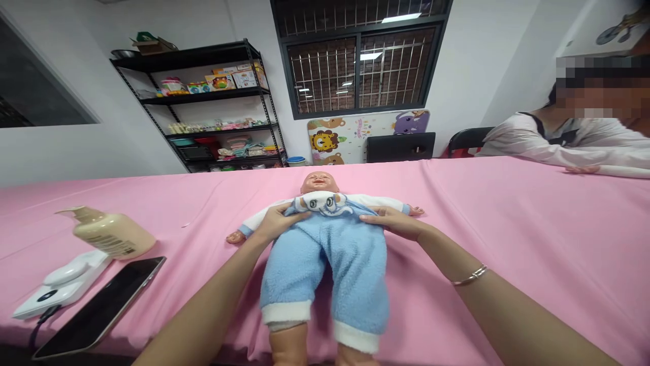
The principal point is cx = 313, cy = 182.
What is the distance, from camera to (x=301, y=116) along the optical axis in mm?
2151

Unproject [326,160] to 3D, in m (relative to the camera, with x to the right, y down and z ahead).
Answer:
(0.184, -0.425, 2.338)

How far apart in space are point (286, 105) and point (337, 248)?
2328 mm

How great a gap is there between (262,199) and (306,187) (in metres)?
0.210

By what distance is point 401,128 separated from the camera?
2221mm

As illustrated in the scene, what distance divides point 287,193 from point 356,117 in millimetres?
2068

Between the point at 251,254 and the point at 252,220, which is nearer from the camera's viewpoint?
the point at 251,254

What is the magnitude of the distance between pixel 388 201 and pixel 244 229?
1.186 feet

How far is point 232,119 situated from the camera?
2114 millimetres

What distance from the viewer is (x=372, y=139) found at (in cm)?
224.3

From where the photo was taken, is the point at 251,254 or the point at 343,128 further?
the point at 343,128

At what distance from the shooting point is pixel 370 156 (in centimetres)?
241.0

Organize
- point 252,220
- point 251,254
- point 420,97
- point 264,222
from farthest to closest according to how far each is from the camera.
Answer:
point 420,97 → point 252,220 → point 264,222 → point 251,254

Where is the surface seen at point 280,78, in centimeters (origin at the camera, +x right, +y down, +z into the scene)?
(-39.6, -162.6, 191.0)

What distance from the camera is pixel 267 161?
2.278 metres

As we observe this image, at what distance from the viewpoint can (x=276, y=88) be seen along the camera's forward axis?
1981mm

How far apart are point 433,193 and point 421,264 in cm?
31.3

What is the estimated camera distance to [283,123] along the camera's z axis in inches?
84.50

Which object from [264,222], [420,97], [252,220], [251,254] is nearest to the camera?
[251,254]

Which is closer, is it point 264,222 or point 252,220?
point 264,222

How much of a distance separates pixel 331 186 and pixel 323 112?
7.090ft

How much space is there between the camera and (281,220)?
30.7cm

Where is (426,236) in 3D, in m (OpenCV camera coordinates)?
(0.178, 0.114, 0.257)
